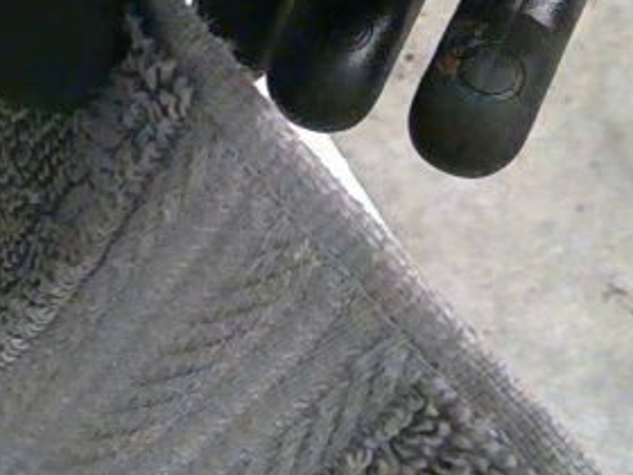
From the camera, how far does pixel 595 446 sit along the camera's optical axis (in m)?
0.641

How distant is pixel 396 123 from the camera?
2.028 feet

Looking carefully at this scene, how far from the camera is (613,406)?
62.9cm

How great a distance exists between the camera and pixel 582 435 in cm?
64.2

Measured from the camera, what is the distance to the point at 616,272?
0.603 m

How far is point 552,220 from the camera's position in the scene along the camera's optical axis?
606 mm

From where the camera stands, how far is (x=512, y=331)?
2.084 ft

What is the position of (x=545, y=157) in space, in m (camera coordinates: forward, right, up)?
(0.595, 0.146, 0.053)

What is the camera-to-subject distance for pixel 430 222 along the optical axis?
63.0cm

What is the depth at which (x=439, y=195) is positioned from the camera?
62.3 centimetres
